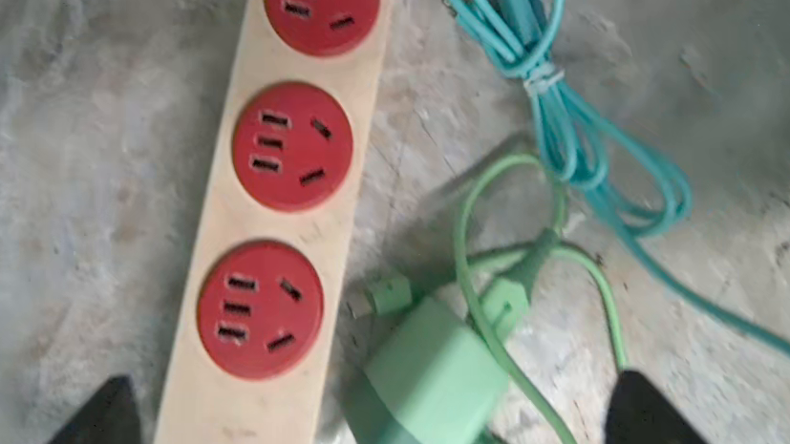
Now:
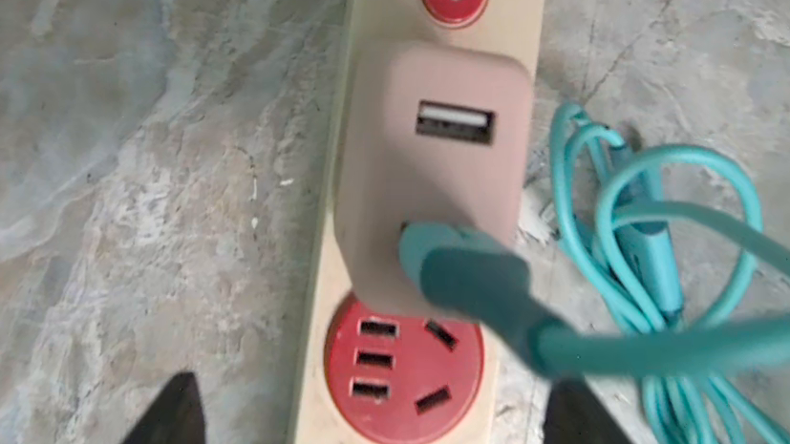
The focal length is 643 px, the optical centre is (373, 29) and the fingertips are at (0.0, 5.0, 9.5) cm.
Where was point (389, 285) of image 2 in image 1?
out of view
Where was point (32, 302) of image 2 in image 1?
out of view
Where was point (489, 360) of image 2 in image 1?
[383, 7]
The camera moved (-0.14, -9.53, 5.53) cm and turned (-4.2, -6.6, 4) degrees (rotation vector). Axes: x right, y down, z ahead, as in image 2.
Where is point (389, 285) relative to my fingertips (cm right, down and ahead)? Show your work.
Match in image 1: out of view, so can't triangulate
Depth ~ 13.5 cm
Right of the camera ~ 0.3 cm
Down from the camera ~ 5.0 cm
Offset = (right, down, depth) - fingertips = (0.3, 5.0, 13.5) - (0.0, 5.0, 9.5) = (0.3, 0.0, 4.0) cm
If I closed now, would that point be between the fingertips? no
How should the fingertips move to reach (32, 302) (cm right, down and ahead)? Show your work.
Match in image 1: out of view, so can't triangulate
Depth ~ 16.8 cm
Right of the camera ~ -8.9 cm
Down from the camera ~ 6.7 cm
Offset = (right, down, depth) - fingertips = (-8.9, 6.7, 16.8) - (0.0, 5.0, 9.5) = (-8.9, 1.7, 7.3) cm
If I closed now, would that point be between the fingertips? no
